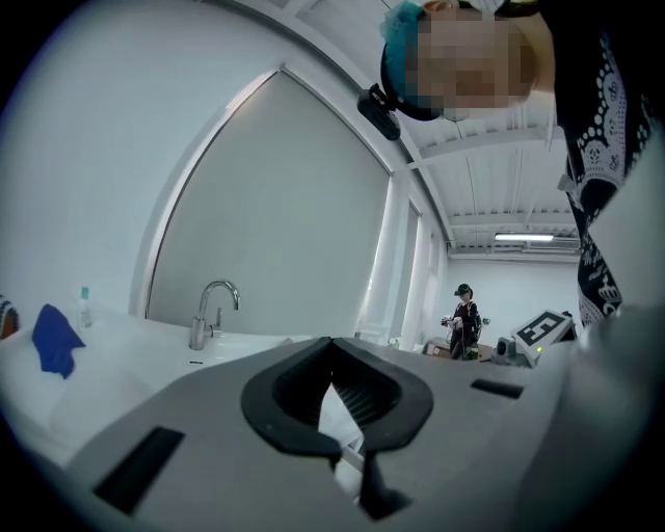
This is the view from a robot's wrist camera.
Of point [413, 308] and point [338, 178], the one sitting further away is point [413, 308].
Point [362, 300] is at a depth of 142cm.
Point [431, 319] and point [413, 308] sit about 89cm from each other.
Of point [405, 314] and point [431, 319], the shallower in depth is point [405, 314].
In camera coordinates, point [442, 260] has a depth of 290cm.
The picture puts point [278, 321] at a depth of 87cm.
